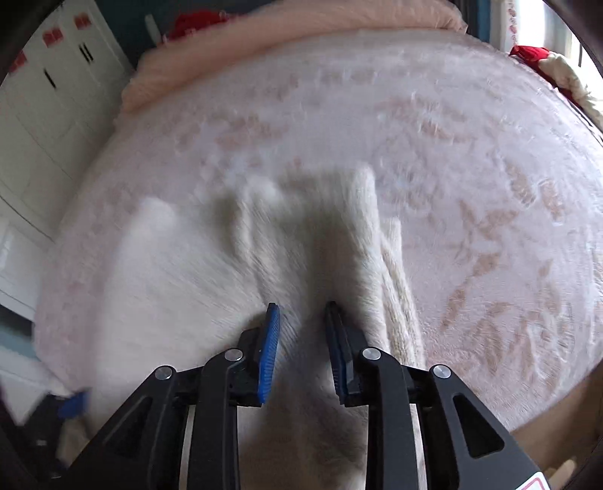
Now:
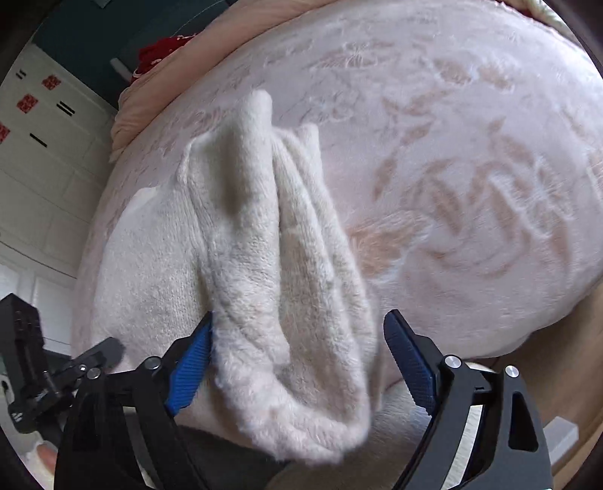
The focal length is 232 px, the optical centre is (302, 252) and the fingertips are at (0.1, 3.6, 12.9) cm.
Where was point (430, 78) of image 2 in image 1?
[502, 187]
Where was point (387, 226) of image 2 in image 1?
[445, 362]
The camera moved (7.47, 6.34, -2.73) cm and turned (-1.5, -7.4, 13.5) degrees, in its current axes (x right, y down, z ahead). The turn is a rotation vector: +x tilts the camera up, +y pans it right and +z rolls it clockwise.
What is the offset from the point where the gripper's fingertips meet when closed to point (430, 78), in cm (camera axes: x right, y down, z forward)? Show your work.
Same point in image 1: (502, 187)
Lens distortion: too large to triangulate
Depth ≈ 16.4 cm
Right of the camera ≈ 13.5 cm
Down from the camera ≈ -18.4 cm
From the fingertips = (right, down, depth) - fingertips = (13.5, -18.4, 16.4) - (0.1, 3.6, 12.9) = (13.4, -22.0, 3.5) cm
Is that point where the fingertips would close? no
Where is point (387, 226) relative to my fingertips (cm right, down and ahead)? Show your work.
Same point in image 1: (445, 362)
Lens distortion: too large to triangulate
Depth ≈ 13.9 cm
Right of the camera ≈ 5.4 cm
Down from the camera ≈ -1.7 cm
From the fingertips = (right, down, depth) - fingertips = (5.4, -1.7, 13.9) - (0.1, 3.6, 12.9) = (5.3, -5.3, 1.0) cm
Is that point where the fingertips would close? no
